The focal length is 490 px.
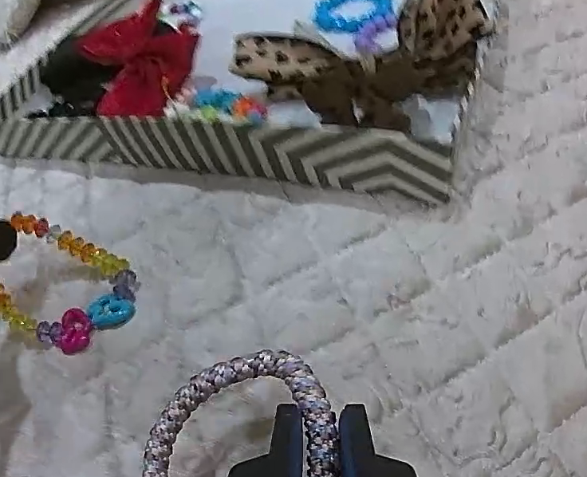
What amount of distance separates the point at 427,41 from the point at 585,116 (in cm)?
9.2

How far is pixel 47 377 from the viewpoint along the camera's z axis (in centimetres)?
18.8

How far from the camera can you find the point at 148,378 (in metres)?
0.18

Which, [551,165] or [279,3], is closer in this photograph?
[551,165]

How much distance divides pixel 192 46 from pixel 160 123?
0.283ft

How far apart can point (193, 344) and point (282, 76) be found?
0.15 metres

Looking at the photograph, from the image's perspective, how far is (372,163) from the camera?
197 mm

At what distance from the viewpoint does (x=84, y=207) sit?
259mm

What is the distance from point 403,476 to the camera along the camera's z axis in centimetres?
8.4

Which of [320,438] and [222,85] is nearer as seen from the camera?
[320,438]

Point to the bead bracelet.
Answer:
(82,244)

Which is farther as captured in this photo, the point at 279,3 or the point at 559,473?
the point at 279,3

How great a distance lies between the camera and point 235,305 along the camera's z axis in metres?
0.19

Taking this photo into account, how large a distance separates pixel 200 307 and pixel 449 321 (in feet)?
0.32

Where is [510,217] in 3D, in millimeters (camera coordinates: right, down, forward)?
(90, -10, 191)

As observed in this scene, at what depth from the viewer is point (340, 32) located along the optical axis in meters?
0.31

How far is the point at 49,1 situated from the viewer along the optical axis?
0.65m

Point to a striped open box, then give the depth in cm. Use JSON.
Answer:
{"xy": [224, 145], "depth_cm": 22.4}

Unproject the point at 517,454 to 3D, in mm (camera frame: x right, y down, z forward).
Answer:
(70, 65, 131)

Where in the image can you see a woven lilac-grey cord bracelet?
[218, 376]
